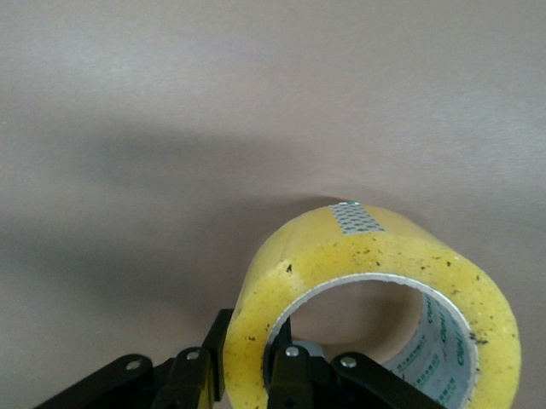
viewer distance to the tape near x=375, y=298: 7.2 in
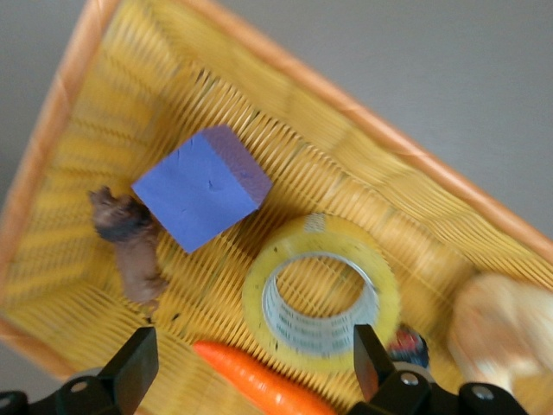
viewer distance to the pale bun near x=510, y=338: 8.2 in
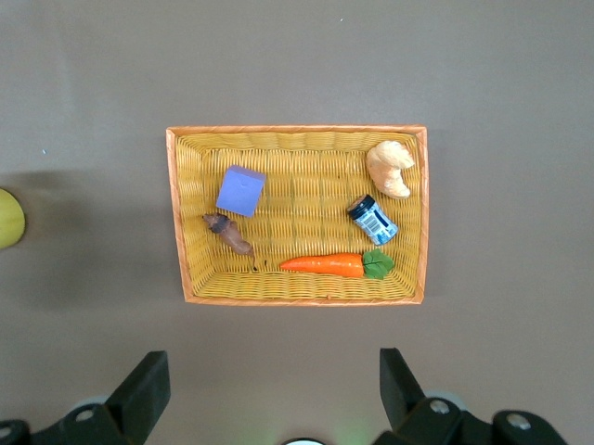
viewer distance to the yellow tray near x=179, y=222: 22.0 in
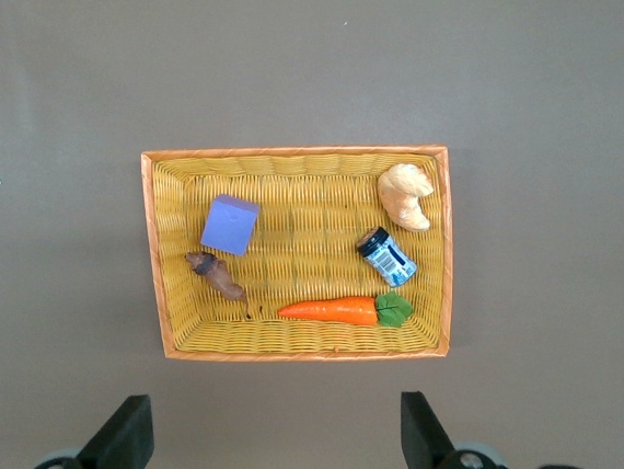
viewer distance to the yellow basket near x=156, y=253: 21.7 in
